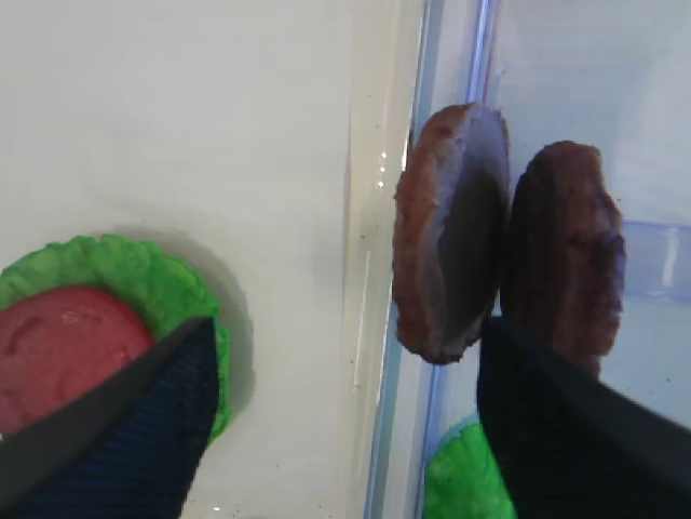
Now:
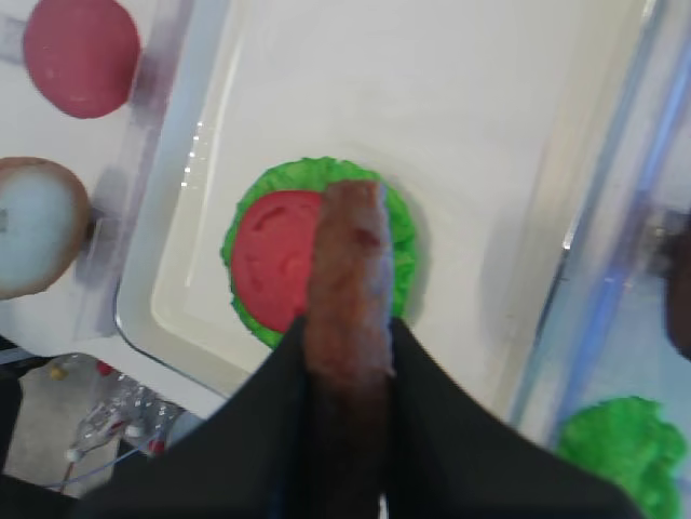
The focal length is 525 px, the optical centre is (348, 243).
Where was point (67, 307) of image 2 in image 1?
out of view
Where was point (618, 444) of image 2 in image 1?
[484, 475]
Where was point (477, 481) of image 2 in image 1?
on the gripper
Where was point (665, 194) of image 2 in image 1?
hidden
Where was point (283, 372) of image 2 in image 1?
on the gripper
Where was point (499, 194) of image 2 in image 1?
[304, 231]
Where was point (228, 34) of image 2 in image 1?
out of view
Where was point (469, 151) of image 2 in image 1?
[258, 189]
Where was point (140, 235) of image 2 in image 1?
out of view
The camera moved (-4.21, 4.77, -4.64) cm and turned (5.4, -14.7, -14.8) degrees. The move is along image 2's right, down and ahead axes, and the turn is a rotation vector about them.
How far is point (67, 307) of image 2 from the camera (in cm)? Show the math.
Match in image 1: out of view, so can't triangulate
Estimated depth ≈ 40.6 cm
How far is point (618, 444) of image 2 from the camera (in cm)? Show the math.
Match in image 1: (484, 475)
Lens distortion: small
Without the rotation = (484, 475) rotated by (-5.4, 14.7, 14.8) degrees = (568, 613)
Shift in y = 613 - 444 = 169 px
Pixels from centre = 613 - 243 = 370 px
Depth = (focal length · move down - pixels from centre · move ahead) / shift = (525 · 4.77 - 370 · (-4.64)) / 169 = (2504.25 - (-1716.8)) / 169 = 4221.05 / 169 = 25.0 cm
